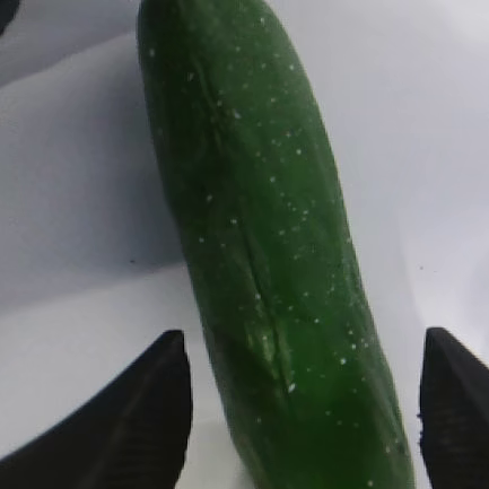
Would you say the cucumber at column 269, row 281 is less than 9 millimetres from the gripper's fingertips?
no
